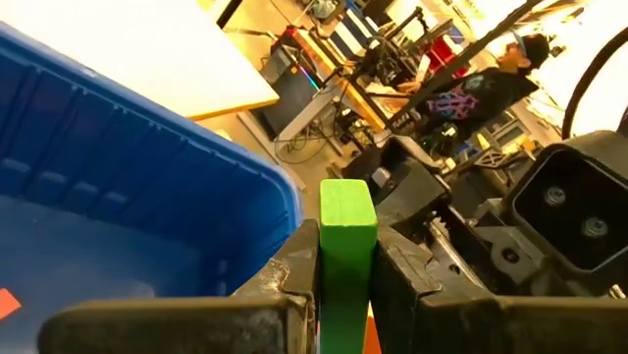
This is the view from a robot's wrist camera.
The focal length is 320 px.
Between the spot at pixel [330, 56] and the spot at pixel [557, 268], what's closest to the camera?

The spot at pixel [557, 268].

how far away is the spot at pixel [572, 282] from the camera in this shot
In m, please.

0.14 m.

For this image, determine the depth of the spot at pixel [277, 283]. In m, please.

0.06 m.

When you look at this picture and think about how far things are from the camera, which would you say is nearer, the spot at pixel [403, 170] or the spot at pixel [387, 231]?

The spot at pixel [387, 231].

